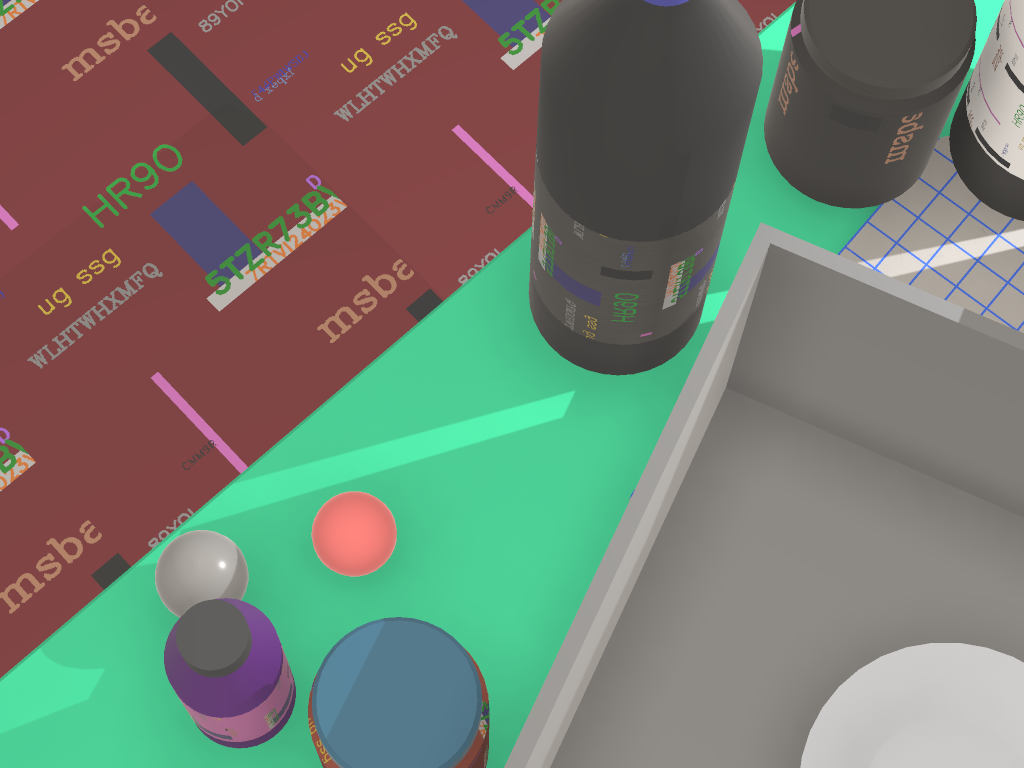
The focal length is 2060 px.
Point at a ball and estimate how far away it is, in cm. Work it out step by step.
Pixel: (354, 533)
Edge pixels: (312, 533), (396, 533)
Size in pixels = 396 − 312 = 84 px
Physical size ≈ 3.9 cm
Depth = focal length × physical size ÷ size in pixels = 2060 × 3.9 ÷ 84 = 95.6 cm
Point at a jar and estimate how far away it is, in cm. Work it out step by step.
Pixel: (399, 700)
Edge pixels: (310, 692), (487, 692)
Size in pixels = 487 − 310 = 177 px
Physical size ≈ 7.3 cm
Depth = focal length × physical size ÷ size in pixels = 2060 × 7.3 ÷ 177 = 85.0 cm
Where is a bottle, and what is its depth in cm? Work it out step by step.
Pixel: (230, 672)
Edge pixels: (177, 694), (283, 651)
Size in pixels = √((283 − 177)² + (694 − 651)²) = 114 px
Physical size ≈ 4.8 cm
Depth = focal length × physical size ÷ size in pixels = 2060 × 4.8 ÷ 114 = 86.7 cm
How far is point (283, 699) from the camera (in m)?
0.918
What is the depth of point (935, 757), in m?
0.942
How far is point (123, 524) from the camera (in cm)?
183.9
